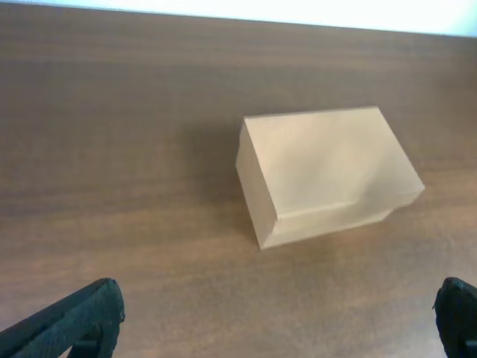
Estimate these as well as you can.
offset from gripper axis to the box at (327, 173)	2 inches to the right, then 3 inches down
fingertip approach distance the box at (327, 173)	11 inches
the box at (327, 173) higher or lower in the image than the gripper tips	higher
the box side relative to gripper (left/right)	right
